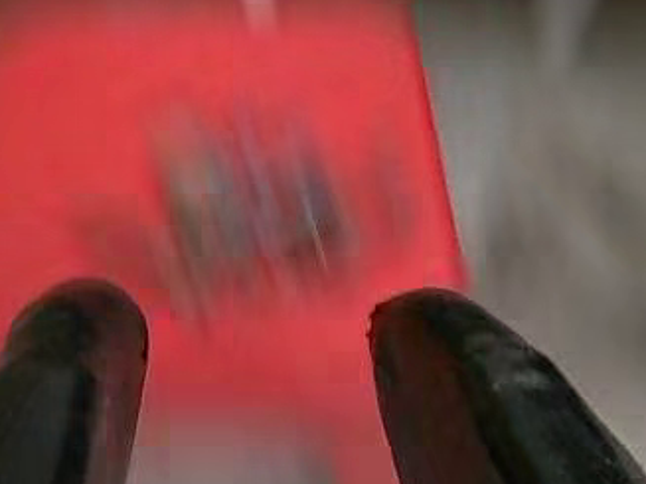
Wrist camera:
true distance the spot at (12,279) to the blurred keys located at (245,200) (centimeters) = 11
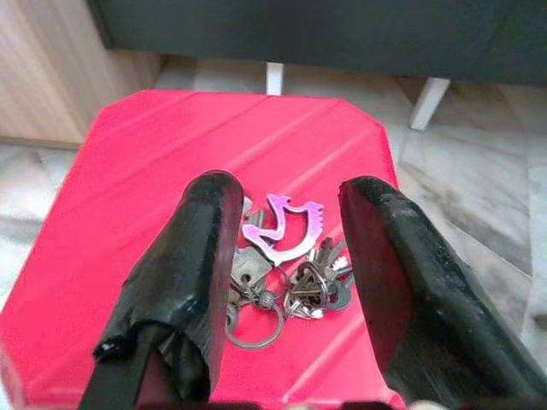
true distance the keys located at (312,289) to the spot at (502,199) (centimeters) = 81
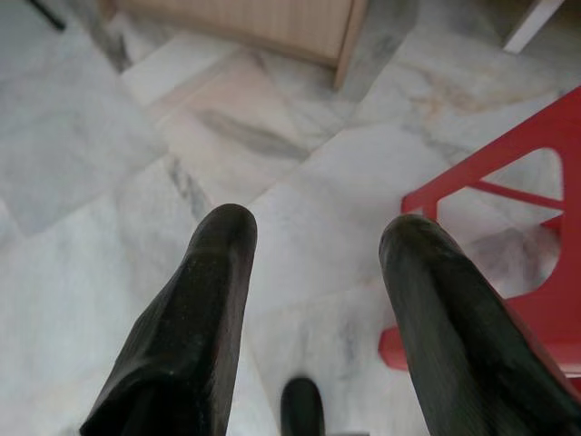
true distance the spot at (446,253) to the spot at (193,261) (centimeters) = 5
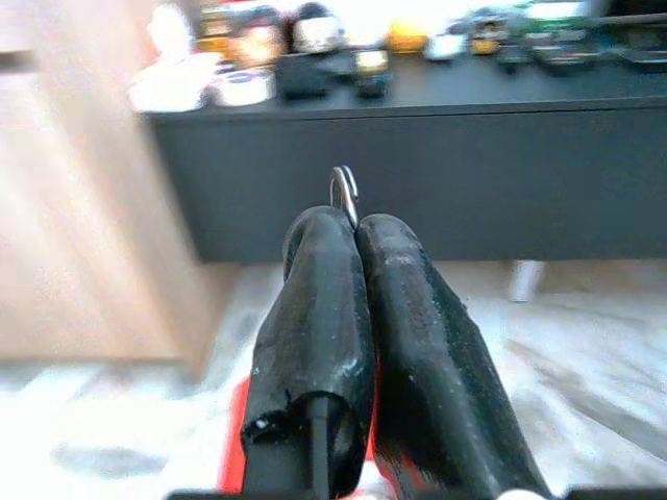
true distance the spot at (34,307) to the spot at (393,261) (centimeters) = 94
